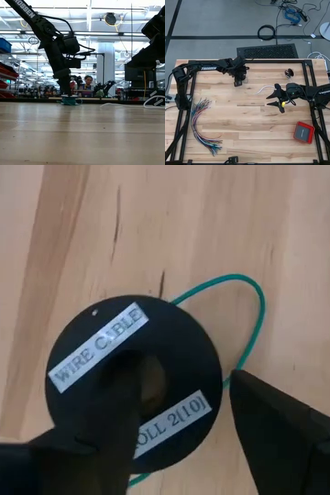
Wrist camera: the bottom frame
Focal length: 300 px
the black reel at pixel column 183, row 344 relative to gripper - Left by 0.1 inches, up by 0.6 inches, forward by 0.1 inches.
